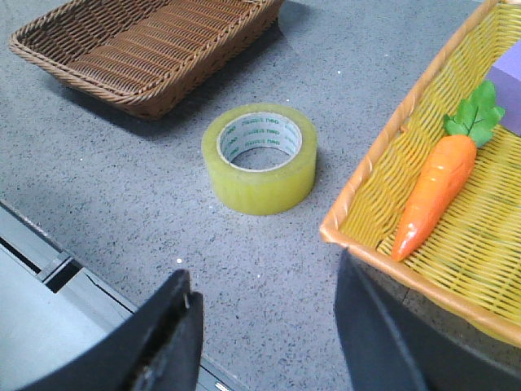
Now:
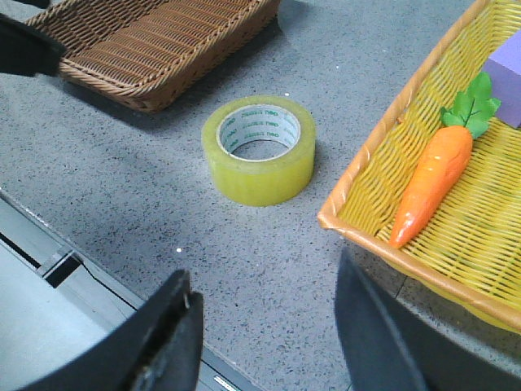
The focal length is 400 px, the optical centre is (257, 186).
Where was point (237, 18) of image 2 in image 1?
[237, 23]
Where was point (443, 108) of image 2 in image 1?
[446, 116]
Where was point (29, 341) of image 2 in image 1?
[30, 343]
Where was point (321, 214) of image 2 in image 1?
[323, 228]
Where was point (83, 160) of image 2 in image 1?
[82, 168]
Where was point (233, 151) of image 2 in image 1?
[233, 158]
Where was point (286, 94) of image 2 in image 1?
[287, 100]
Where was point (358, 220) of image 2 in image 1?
[360, 232]
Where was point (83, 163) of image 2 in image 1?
[82, 171]
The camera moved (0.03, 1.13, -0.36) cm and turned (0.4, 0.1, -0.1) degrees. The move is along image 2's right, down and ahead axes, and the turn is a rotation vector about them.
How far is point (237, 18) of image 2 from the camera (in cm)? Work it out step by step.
Same point in image 1: (237, 23)
Lens distortion: small
Corrected for the turn = (237, 23) rotated by (-0.4, -0.1, 0.1) degrees = (237, 26)
Shift in y = 26 - 18 = 8 px, too small to triangulate
Depth ~ 48.4 cm
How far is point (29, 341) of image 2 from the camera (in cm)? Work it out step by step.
Same point in image 1: (30, 343)
Lens distortion: small
Corrected for the turn = (30, 343) rotated by (-0.4, -0.1, 0.1) degrees = (28, 346)
Shift in y = 346 - 341 = 5 px, too small to triangulate
Depth ~ 110.7 cm
